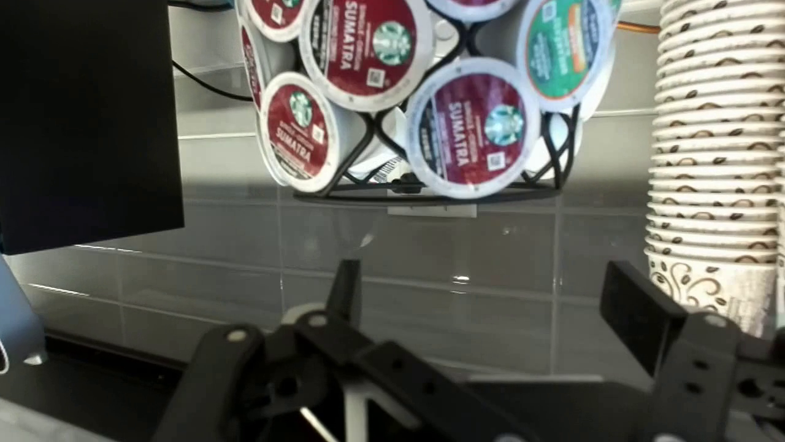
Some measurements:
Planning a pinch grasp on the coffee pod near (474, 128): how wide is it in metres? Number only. 0.048
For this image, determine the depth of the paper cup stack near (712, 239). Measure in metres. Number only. 0.316
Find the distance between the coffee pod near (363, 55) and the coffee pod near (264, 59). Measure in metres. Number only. 0.050
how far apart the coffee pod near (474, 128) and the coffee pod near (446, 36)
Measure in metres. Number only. 0.034
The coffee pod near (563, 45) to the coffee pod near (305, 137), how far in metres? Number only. 0.110
